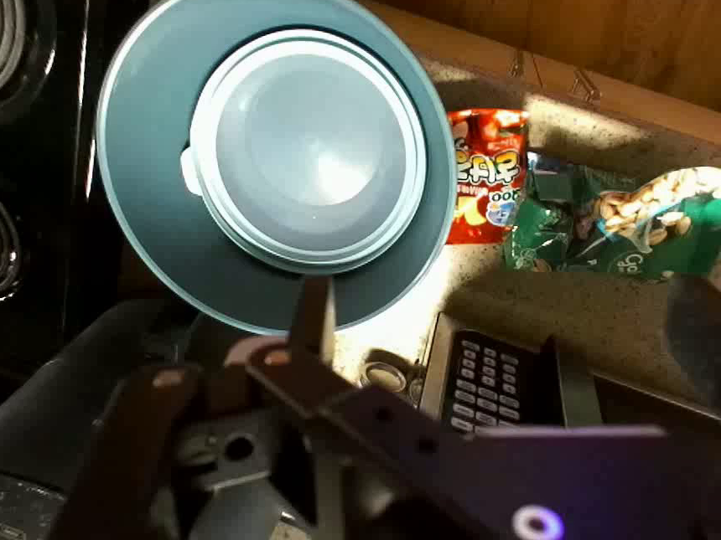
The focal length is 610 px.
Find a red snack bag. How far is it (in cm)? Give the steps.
Pixel: (488, 128)
Endpoints: (487, 242), (488, 108)
Size in pixels = √((488 - 487)² + (242 - 108)²) = 134 px
Real size ≈ 12.2 cm
Depth = focal length · real size / size in pixels = 610 · 12.2 / 134 = 55.5 cm
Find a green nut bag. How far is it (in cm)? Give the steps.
Pixel: (604, 223)
Endpoints: (624, 275), (633, 179)
Size in pixels = √((633 - 624)² + (275 - 179)²) = 96 px
Real size ≈ 8.4 cm
Depth = focal length · real size / size in pixels = 610 · 8.4 / 96 = 53.4 cm
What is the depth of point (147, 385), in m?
0.10
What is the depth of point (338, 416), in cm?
9.1
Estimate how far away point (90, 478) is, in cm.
8.5
